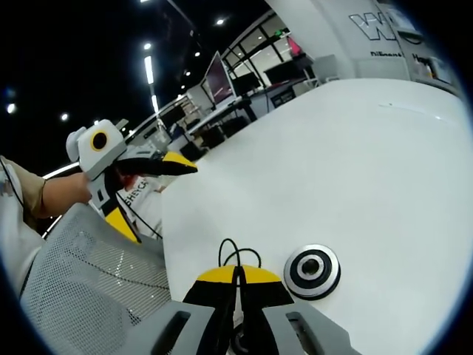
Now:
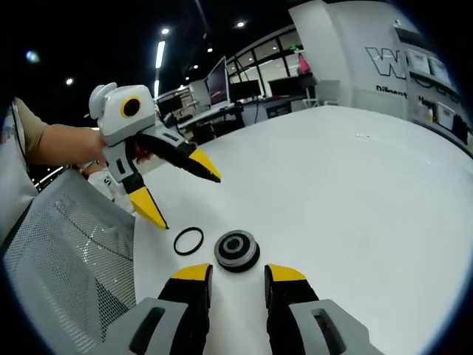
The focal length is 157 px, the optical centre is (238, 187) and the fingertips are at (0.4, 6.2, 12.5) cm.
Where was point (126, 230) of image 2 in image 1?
[156, 258]
